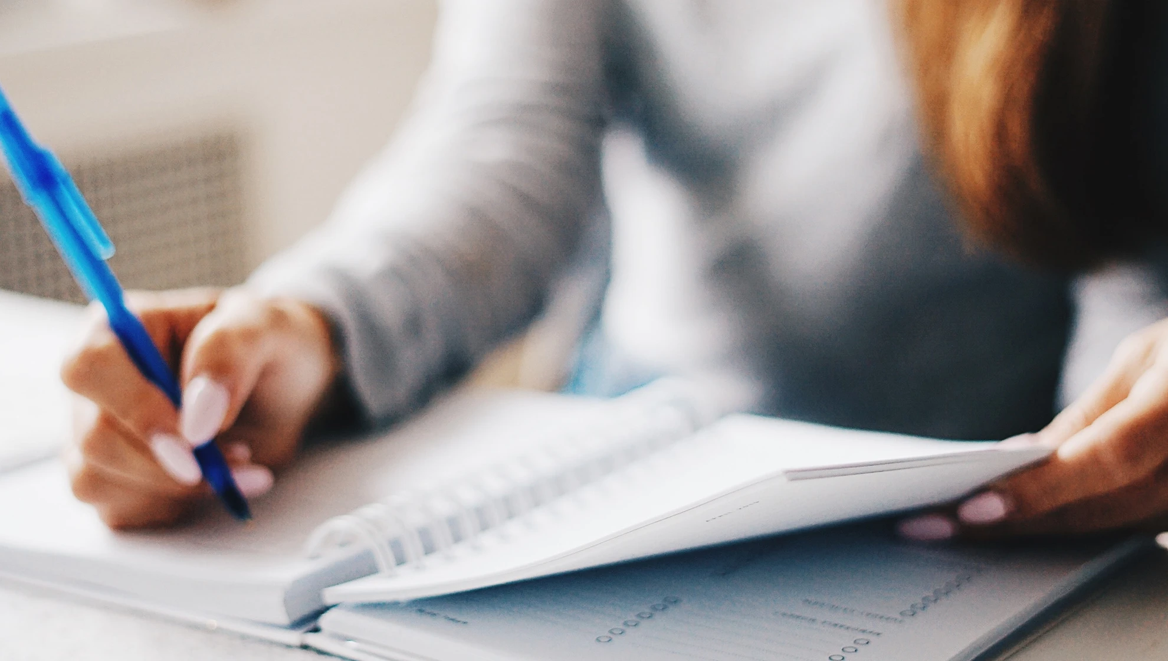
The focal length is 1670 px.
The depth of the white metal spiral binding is 481 millimeters.
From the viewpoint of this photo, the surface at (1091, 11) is 553 millimeters away.
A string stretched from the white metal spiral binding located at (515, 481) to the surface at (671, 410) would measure 77 millimeters.
